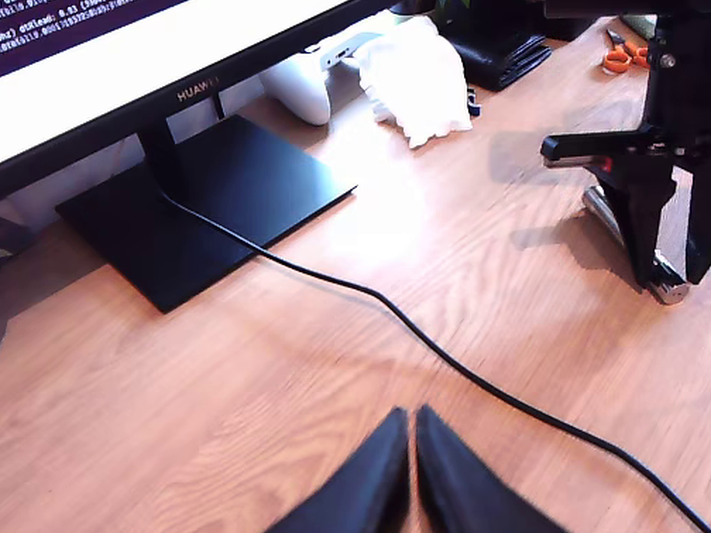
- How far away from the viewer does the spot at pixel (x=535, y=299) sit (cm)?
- About 40.6 centimetres
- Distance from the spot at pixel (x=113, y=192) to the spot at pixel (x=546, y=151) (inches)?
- About 14.9 inches
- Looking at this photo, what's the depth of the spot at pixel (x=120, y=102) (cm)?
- About 40.8 centimetres
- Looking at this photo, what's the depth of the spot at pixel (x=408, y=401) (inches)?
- About 14.4 inches
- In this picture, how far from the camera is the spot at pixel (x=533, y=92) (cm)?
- About 60.0 centimetres
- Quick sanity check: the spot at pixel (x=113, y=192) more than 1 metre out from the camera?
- No
